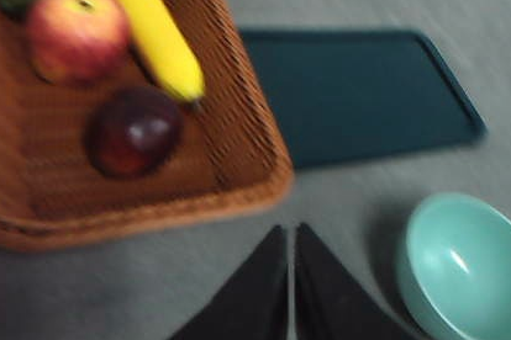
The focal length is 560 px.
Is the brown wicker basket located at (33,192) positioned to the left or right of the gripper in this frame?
Left.
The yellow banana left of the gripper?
Yes.
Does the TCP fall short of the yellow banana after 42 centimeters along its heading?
No.
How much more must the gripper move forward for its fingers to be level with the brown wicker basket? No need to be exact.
22 centimeters.
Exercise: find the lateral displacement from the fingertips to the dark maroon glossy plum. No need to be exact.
Left by 10 centimeters.
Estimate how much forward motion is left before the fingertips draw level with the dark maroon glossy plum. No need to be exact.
22 centimeters.
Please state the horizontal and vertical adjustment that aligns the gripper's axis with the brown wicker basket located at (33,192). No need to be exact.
Left by 17 centimeters, down by 11 centimeters.
